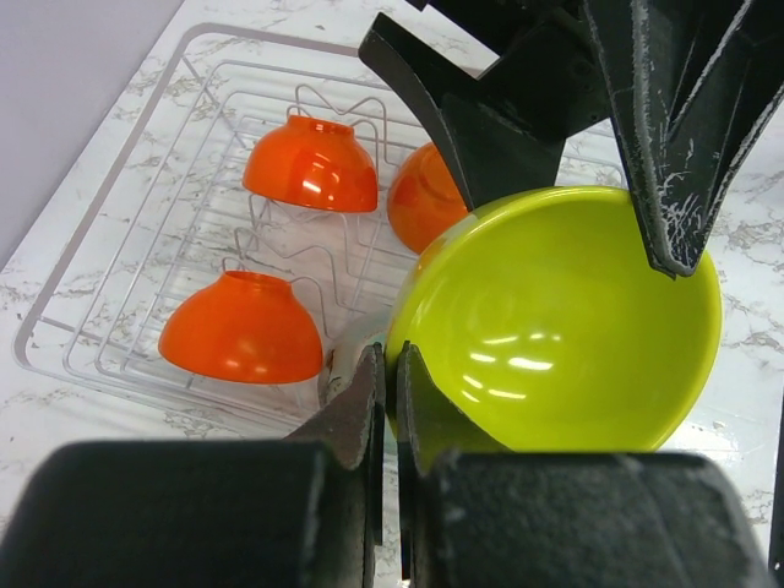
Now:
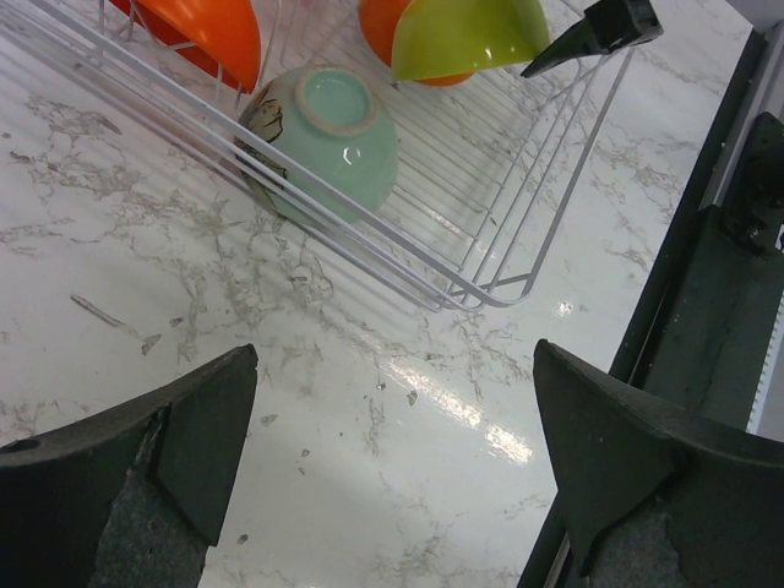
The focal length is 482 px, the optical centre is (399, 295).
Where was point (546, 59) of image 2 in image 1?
moved
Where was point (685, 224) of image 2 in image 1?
out of view
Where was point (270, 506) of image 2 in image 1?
out of view
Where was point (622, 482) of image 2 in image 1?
on the gripper
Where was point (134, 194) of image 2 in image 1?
hidden
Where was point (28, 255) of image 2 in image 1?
hidden
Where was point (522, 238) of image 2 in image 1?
hidden
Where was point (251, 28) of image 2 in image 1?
[305, 328]
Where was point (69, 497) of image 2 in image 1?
on the gripper
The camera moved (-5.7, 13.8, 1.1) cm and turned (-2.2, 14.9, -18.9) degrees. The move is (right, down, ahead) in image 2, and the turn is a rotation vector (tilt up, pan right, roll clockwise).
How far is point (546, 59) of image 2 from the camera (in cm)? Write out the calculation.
Match in image 1: it moved, so can't triangulate
Estimated depth ~ 28.2 cm
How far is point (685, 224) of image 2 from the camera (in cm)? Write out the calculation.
Match in image 1: out of view, so can't triangulate
Estimated depth ~ 50.7 cm
